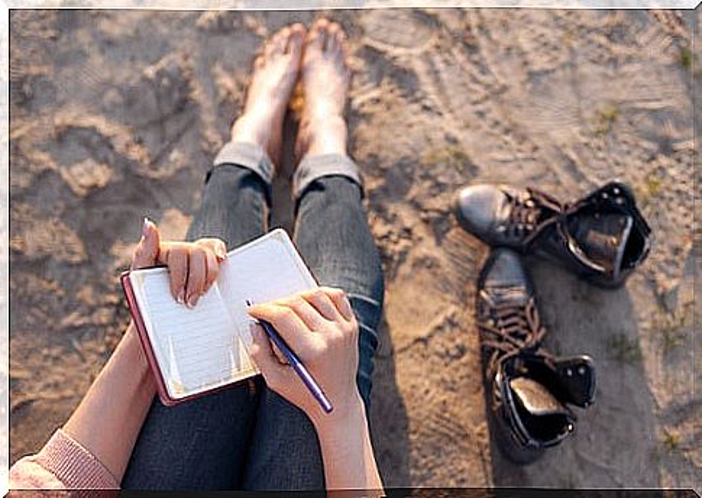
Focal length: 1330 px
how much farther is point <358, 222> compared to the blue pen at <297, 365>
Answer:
Approx. 1.1 ft.
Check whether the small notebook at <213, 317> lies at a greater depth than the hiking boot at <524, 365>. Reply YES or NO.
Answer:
NO.
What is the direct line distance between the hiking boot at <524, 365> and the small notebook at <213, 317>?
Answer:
Approx. 1.5 ft.
